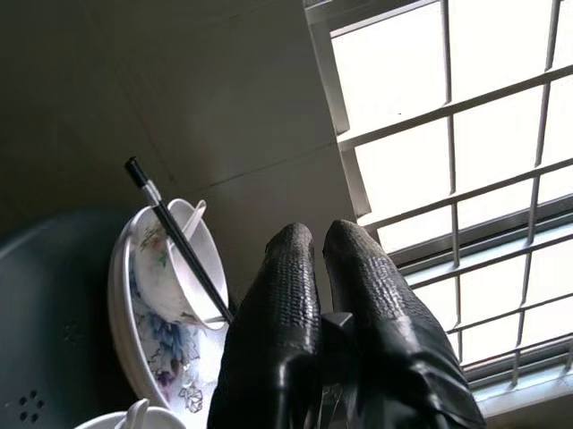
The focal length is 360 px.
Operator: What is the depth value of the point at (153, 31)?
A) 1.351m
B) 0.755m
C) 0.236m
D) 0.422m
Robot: D)
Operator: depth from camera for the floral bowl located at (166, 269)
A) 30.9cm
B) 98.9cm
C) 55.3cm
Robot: A)
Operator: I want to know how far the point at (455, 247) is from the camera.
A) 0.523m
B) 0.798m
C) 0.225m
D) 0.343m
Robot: B)
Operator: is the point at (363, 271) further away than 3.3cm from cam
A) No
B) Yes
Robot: B)
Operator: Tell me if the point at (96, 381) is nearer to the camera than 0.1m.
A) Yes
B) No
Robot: B)
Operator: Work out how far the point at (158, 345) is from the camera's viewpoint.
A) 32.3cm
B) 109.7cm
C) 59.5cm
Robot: A)
